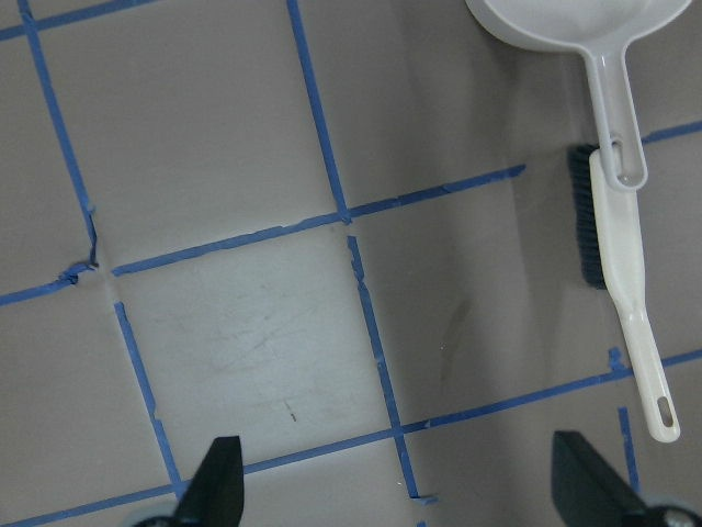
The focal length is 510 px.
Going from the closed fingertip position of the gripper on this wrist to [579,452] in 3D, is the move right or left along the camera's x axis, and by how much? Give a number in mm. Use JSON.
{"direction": "right", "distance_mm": 45}

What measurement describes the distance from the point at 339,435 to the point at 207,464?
0.43m

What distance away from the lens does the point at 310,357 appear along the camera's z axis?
52.3 centimetres

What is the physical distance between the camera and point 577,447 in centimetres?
13.2

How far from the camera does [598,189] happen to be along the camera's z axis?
457mm

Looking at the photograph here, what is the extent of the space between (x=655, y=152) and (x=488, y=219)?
0.18 metres

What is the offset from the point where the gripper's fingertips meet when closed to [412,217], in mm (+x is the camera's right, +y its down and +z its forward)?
(46, -105, 344)

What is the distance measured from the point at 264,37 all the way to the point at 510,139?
0.829 feet

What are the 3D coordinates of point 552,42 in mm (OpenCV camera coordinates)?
(179, -201, 458)

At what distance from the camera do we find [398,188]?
1.637 ft

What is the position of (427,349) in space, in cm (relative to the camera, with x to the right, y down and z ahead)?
(7.6, 8.7, 52.7)

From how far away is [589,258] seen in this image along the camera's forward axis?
51.8cm

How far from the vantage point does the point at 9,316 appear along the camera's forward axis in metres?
0.50

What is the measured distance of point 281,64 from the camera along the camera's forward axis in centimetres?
47.6

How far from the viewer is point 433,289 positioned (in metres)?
0.52

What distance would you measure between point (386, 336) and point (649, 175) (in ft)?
1.02

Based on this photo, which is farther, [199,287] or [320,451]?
[320,451]

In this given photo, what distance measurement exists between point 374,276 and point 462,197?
0.12m

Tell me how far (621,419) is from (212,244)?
1.544 ft

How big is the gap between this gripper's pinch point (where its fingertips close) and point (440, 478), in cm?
43.5

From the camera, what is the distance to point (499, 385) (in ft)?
1.76

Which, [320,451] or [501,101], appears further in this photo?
[320,451]

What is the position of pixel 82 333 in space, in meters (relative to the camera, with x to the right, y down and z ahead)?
(-0.271, 0.068, 0.508)

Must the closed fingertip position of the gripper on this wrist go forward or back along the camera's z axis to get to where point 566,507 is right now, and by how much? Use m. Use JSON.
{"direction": "back", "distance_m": 0.024}
